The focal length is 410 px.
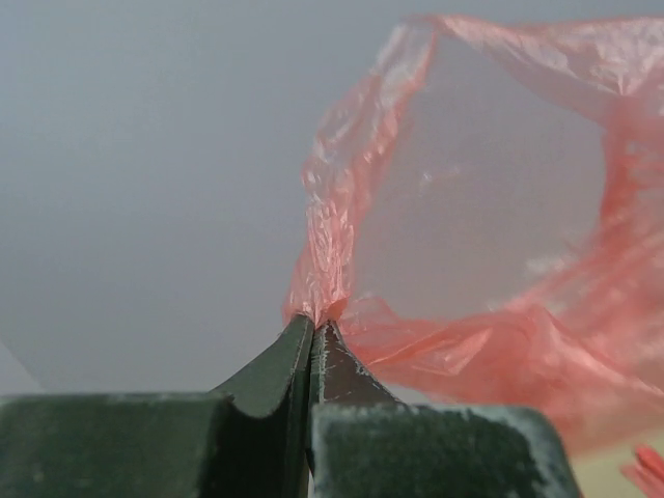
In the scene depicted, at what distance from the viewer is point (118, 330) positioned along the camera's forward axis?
0.55 metres

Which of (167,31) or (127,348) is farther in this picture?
(127,348)

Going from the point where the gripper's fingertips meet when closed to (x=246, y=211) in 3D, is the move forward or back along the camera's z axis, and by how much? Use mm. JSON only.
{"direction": "forward", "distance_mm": 380}

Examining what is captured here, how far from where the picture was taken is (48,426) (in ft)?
0.10

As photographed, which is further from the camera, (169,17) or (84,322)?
(84,322)

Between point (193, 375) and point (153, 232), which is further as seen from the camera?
point (193, 375)

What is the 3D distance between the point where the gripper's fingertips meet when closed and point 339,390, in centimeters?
7.0

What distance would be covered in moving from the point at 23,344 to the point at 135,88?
372mm

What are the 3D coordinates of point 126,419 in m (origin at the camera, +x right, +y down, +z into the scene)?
(-0.017, 0.014, 0.032)

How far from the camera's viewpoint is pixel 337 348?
0.10 m

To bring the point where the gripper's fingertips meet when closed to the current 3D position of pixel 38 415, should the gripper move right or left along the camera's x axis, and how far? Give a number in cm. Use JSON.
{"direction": "left", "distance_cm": 1.6}

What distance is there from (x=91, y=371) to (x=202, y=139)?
36.0 cm

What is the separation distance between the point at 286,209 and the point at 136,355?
29.6cm

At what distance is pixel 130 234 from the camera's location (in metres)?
0.52

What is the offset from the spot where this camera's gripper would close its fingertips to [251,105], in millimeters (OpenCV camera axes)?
(-98, -204, 344)

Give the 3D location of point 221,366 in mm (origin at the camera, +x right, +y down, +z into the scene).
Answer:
(-170, 166, 584)

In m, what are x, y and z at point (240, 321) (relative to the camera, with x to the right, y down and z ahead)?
(-0.139, 0.097, 0.569)

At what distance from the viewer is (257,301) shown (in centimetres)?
56.4

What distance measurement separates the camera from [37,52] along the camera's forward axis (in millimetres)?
441

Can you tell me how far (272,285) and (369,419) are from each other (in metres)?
0.54

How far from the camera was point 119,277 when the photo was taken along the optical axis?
1.740 feet

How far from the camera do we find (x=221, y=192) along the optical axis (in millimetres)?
518

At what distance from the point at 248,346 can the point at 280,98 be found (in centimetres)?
34.0

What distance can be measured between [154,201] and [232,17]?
0.24 m

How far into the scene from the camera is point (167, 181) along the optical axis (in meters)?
0.51
